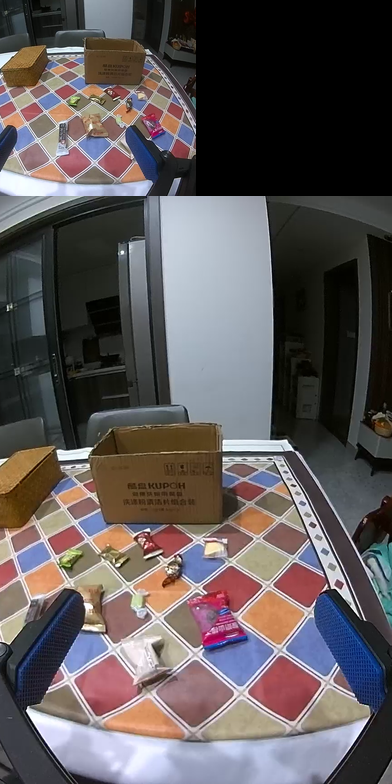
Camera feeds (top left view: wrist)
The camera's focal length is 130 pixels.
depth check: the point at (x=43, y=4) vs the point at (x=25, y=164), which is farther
The point at (x=43, y=4).
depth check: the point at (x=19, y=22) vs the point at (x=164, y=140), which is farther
The point at (x=19, y=22).
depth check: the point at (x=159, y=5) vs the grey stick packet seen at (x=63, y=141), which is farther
The point at (x=159, y=5).
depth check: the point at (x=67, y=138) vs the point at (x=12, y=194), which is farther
The point at (x=67, y=138).
